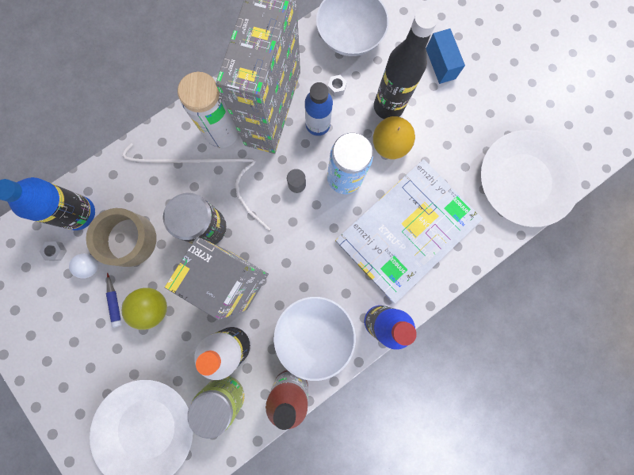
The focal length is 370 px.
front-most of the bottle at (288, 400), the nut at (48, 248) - the bottle
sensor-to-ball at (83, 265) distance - 24.2 inches
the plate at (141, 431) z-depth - 24.2 inches
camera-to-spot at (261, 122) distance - 22.1 inches
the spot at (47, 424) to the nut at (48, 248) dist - 11.8 inches
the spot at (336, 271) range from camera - 26.0 inches
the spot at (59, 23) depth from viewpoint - 54.5 inches
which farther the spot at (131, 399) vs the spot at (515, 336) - the spot at (515, 336)
